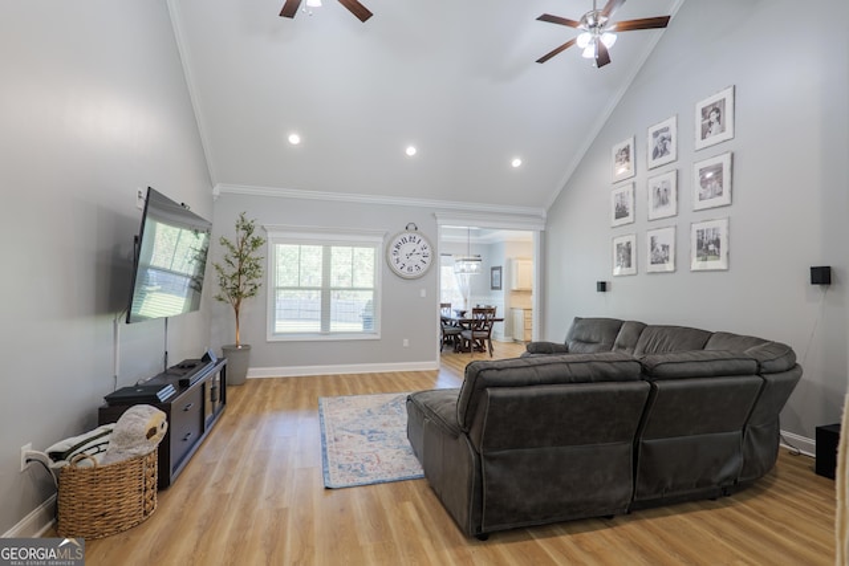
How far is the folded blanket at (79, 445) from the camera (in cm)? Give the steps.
Opposite edges: (45, 452), (114, 426)
Real size ≈ 37.5 cm
Size in the image = √((114 − 45)² + (452 − 426)²) = 74 px
Focal length ≈ 410 px
Depth = focal length × real size / size in the image = 410 × 37.5 / 74 = 207.8 cm
